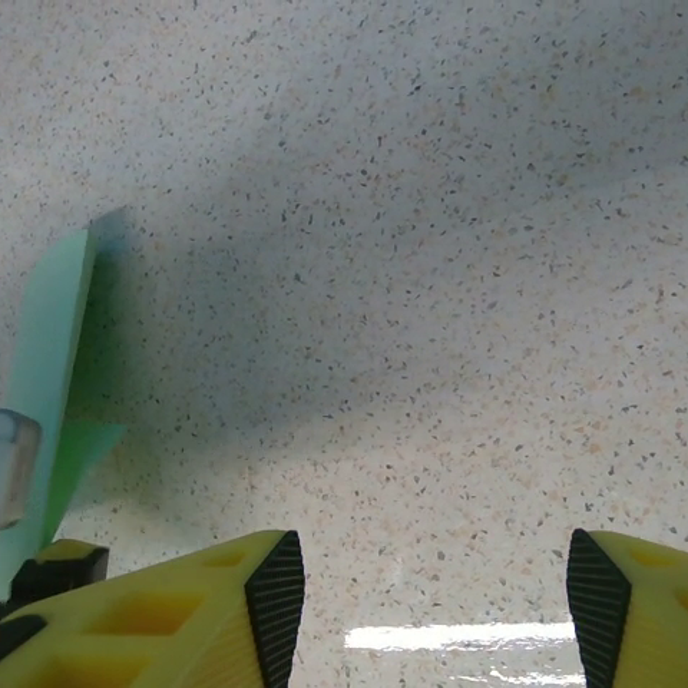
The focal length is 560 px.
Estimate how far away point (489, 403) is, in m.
0.233
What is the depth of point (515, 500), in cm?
22.8
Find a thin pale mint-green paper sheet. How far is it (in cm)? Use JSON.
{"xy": [60, 278], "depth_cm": 30.8}
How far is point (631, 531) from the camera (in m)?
0.210
